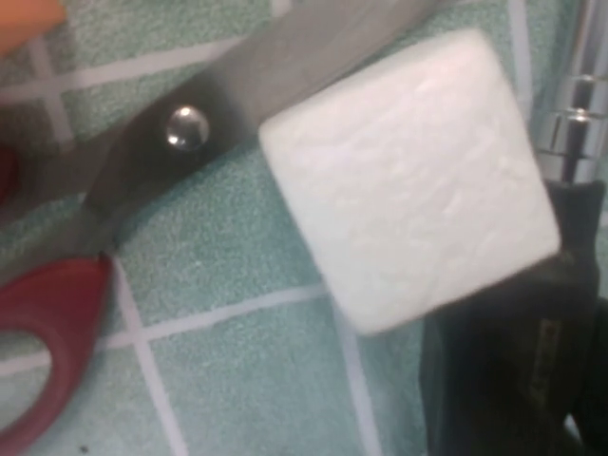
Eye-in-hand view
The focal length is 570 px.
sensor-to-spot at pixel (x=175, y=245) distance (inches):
4.3
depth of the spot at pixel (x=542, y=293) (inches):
4.3
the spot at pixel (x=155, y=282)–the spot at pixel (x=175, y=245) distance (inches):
0.3
